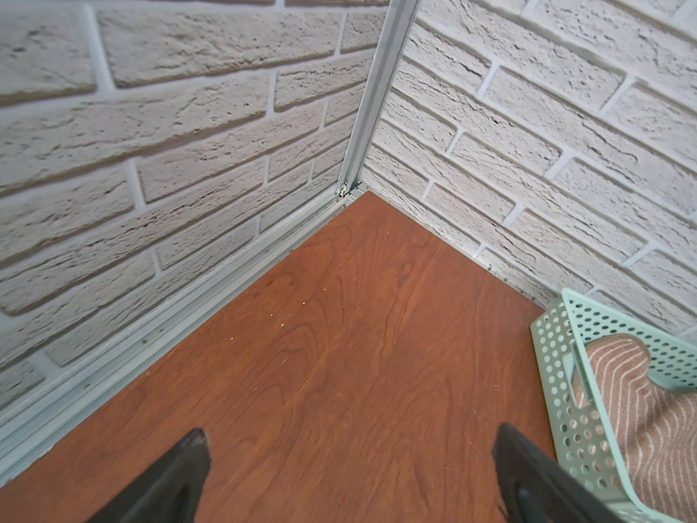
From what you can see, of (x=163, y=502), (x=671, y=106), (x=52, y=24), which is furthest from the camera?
(x=671, y=106)

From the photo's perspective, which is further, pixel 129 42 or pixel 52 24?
pixel 129 42

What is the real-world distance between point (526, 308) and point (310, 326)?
373mm

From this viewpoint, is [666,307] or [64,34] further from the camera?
[666,307]

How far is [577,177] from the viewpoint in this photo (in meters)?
0.420

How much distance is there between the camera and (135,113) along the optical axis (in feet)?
0.687

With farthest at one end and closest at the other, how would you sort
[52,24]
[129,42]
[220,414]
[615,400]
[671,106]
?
[615,400] > [671,106] > [220,414] > [129,42] > [52,24]

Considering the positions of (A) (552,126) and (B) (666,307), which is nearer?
(A) (552,126)

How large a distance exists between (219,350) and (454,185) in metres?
0.441

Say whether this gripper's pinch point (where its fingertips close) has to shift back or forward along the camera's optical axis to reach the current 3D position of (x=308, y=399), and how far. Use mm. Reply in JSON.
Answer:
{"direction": "forward", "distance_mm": 209}

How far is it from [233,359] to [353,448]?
0.486 feet

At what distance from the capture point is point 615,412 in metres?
0.399

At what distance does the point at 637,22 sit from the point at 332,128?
0.371 meters

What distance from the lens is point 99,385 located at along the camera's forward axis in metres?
0.274

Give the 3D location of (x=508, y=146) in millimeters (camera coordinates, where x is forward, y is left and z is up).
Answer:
(446, -246, 165)

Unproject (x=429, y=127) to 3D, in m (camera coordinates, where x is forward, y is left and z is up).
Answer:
(0.494, -0.136, 0.212)

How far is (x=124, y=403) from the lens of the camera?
0.259 m

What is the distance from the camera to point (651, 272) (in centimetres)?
43.0

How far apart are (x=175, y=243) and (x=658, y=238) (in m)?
0.630

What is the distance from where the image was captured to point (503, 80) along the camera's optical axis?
0.413 m

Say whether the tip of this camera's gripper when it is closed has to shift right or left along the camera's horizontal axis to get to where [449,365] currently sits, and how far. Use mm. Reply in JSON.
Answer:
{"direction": "right", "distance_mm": 130}

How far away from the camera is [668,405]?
1.413 feet

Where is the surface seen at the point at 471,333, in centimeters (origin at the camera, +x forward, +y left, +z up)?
(42.1, -18.0, -9.8)

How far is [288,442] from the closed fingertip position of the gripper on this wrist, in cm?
21.9

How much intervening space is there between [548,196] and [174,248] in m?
0.520

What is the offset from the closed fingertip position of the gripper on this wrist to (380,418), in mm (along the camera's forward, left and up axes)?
(218, -32, -106)

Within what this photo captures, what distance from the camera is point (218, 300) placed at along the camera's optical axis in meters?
0.363
